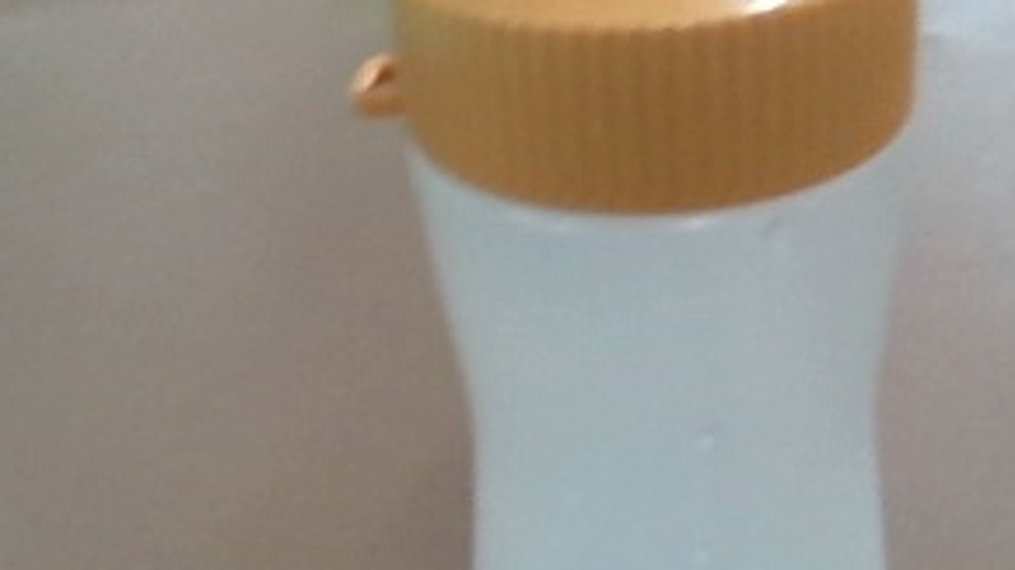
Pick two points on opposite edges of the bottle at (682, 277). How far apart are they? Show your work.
Actual span ≈ 4.8 cm
Edge pixels: (435, 273), (894, 282)
Span in the image = √((894 − 435)² + (282 − 273)²) = 459 px
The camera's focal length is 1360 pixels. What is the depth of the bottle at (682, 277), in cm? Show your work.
Distance = focal length × actual span / span in the image = 1360 × 4.8 / 459 = 14.2 cm
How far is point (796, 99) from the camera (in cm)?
11.8
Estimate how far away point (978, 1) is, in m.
0.512
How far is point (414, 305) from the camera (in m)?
0.368
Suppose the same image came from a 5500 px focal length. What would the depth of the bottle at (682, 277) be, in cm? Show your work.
Distance = focal length × actual span / span in the image = 5500 × 4.8 / 459 = 57.5 cm
